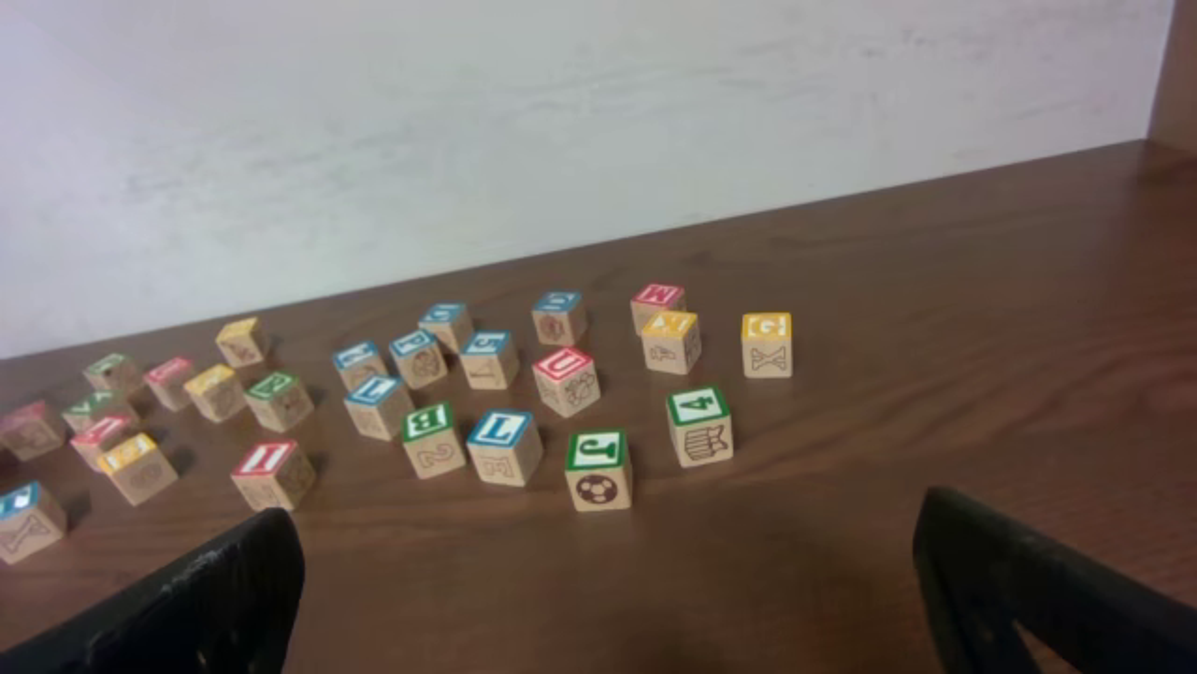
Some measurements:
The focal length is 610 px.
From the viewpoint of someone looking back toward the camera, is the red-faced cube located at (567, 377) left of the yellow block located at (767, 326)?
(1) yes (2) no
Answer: 2
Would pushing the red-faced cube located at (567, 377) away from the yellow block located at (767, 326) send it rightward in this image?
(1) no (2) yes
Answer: 1
